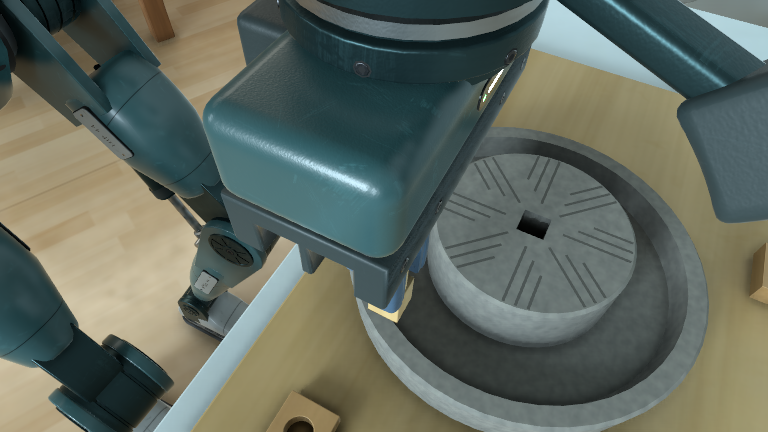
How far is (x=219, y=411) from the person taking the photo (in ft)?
1.032

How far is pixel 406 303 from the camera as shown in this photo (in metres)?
0.248

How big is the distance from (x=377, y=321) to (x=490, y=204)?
0.334 ft

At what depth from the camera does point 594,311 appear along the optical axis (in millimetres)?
287

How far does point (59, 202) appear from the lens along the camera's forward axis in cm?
137.6

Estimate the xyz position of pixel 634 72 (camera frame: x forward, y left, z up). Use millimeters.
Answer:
(541, -263, 151)

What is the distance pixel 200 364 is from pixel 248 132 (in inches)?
44.63

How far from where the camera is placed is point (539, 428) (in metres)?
0.270

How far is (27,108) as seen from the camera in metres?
1.592

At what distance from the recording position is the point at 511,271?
0.297 metres

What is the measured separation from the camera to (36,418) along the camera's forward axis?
3.427ft

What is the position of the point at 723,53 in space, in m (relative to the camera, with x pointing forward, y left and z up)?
(0.087, -0.057, 0.027)

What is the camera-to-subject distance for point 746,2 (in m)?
0.769

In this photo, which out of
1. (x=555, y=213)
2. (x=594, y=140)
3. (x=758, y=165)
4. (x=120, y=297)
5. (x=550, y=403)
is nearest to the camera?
(x=758, y=165)

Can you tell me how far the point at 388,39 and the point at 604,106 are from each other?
1.463 ft

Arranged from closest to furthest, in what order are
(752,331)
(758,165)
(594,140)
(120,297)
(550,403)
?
(758,165), (550,403), (752,331), (594,140), (120,297)

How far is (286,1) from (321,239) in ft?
0.172

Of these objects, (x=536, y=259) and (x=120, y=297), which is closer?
(x=536, y=259)

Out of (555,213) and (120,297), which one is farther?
(120,297)

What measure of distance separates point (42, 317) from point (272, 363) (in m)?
0.351

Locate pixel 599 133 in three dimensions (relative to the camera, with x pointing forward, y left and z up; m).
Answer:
(0.468, -0.195, 0.075)

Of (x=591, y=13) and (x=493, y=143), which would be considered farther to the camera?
(x=493, y=143)

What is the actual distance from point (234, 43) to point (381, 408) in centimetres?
174.2
